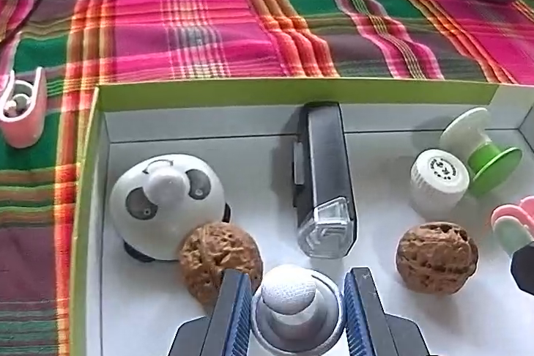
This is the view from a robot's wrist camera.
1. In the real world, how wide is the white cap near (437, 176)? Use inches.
It measures about 1.1 inches.
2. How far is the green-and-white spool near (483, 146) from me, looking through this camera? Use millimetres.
About 203 millimetres from the camera.
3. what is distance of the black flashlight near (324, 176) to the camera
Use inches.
Its depth is about 6.8 inches.
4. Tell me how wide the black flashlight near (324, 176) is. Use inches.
Just about 0.9 inches.
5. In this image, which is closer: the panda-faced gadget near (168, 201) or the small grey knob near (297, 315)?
The small grey knob is the nearer one.
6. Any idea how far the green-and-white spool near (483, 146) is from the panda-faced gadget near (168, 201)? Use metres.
I get 0.145 metres.
